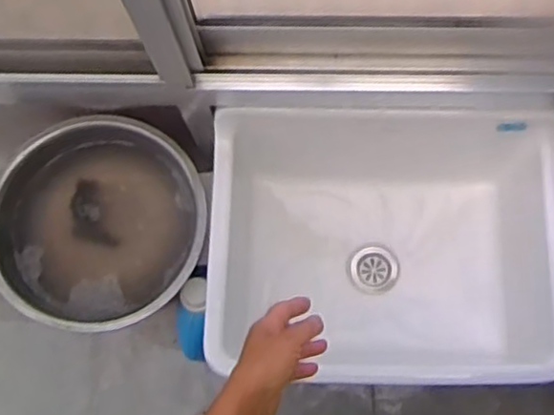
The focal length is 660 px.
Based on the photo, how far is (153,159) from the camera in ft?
3.578

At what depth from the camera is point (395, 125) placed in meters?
1.117

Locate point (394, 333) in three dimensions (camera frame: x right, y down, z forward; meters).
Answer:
(0.202, 0.218, 1.126)

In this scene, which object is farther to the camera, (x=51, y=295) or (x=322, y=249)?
(x=322, y=249)

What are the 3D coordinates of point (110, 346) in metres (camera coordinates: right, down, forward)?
(-0.336, 0.283, 1.355)

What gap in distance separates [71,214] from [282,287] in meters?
0.367

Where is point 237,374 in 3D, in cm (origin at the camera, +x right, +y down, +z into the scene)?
(-3.4, 14.3, 56.7)

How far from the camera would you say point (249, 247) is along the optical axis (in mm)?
1111

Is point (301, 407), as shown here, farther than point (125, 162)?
Yes

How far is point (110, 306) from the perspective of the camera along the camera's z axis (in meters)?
1.020

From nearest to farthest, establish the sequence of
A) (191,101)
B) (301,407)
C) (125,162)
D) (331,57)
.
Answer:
1. (331,57)
2. (191,101)
3. (125,162)
4. (301,407)

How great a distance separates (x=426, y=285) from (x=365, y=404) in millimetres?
334

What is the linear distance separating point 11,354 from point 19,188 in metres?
0.466

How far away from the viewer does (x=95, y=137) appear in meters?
1.108

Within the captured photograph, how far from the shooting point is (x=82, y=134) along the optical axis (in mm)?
1101

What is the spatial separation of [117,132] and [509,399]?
3.018ft

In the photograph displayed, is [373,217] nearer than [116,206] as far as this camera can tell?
No

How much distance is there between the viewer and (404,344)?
3.670 ft

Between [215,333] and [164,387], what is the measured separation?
1.566 feet

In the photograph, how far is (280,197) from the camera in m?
1.121

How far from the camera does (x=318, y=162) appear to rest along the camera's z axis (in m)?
1.125

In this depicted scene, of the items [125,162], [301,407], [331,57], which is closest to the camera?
[331,57]

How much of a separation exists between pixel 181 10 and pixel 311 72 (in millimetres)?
227
